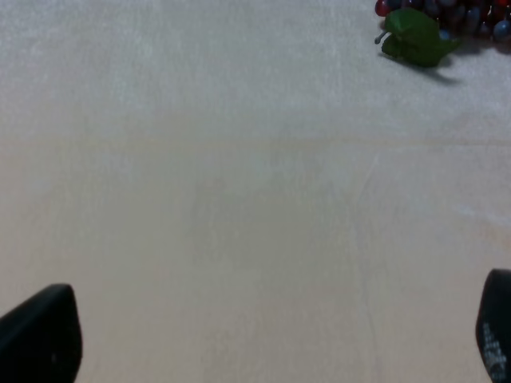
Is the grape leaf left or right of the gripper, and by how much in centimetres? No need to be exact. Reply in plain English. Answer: It comes to 14 centimetres to the right.
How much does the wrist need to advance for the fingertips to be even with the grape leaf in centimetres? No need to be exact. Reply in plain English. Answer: Approximately 35 centimetres.
